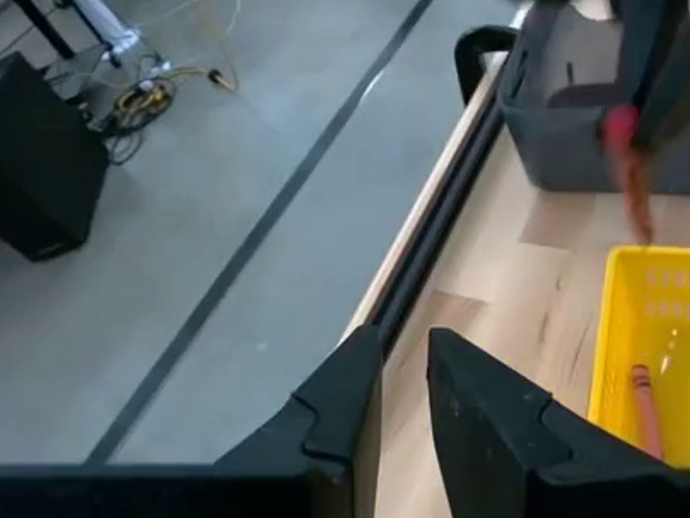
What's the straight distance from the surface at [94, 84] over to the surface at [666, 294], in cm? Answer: 326.8 cm
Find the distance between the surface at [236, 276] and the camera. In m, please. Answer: 1.756 m
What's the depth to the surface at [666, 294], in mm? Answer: 305 mm
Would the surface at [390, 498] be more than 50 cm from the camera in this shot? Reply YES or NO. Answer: NO
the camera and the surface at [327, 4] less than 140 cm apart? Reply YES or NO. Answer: NO
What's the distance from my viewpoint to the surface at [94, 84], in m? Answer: 3.017 m
